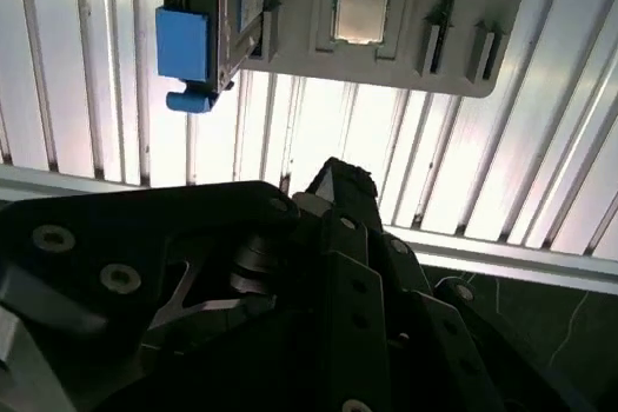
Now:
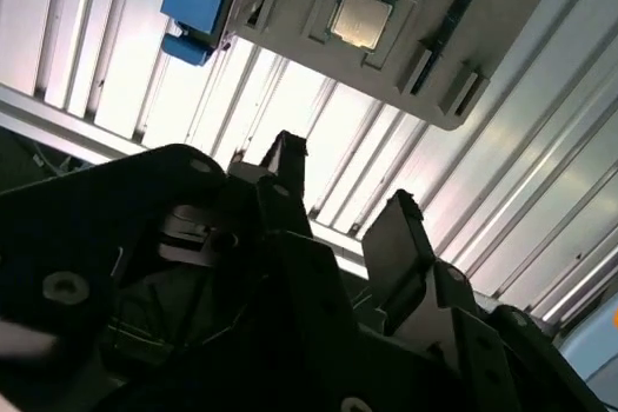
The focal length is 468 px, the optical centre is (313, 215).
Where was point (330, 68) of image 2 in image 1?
[345, 74]
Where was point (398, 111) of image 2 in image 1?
[425, 93]
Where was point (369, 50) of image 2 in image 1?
[377, 43]
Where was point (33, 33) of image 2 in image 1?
[81, 124]
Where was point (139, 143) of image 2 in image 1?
hidden
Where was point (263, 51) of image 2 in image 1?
[279, 76]
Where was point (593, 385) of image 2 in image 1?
out of view
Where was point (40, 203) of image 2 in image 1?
on the gripper
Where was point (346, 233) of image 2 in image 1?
[410, 227]
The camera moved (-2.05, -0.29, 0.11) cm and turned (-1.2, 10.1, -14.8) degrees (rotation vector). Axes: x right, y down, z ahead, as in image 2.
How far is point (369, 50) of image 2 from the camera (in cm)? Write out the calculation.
Same point in image 1: (377, 43)
Lens distortion: small
With the camera's turn undone = (377, 43) rotated by (1.2, -10.1, 14.8) degrees = (338, 46)
Disparity in x = 338 − 369 = -31 px
Pixels from centre = 338 − 313 = 25 px
Depth = (focal length × move right − pixels from centre × move ahead) ÷ disparity = (468 × (-2.05) − 25 × 0.11) ÷ (-31) = (-959.4 − 2.75) ÷ (-31) = -962.15 ÷ (-31) = 31.0 cm
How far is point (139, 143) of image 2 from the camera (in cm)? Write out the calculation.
Same point in image 1: hidden, so can't triangulate
Estimated depth ≈ 38.5 cm
